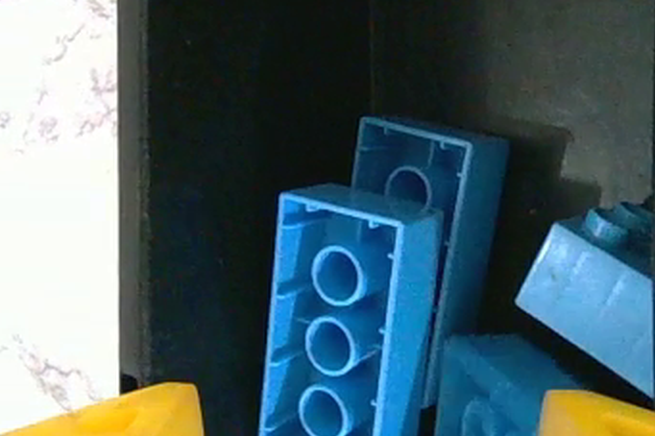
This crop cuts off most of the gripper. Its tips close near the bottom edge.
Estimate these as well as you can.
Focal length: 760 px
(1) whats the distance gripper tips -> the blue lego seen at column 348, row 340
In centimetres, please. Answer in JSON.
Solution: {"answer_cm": 7.4}
